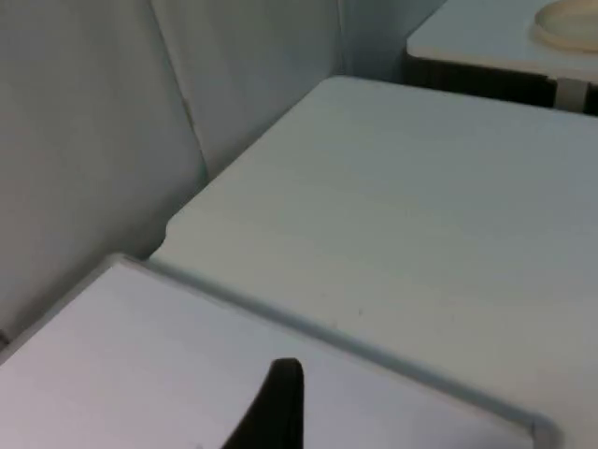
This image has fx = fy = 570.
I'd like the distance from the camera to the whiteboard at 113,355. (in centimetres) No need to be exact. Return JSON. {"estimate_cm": 67}
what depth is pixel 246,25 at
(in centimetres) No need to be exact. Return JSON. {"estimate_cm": 89}
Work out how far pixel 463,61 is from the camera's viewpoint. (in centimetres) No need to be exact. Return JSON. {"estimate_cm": 109}
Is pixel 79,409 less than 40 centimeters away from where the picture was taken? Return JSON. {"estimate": false}
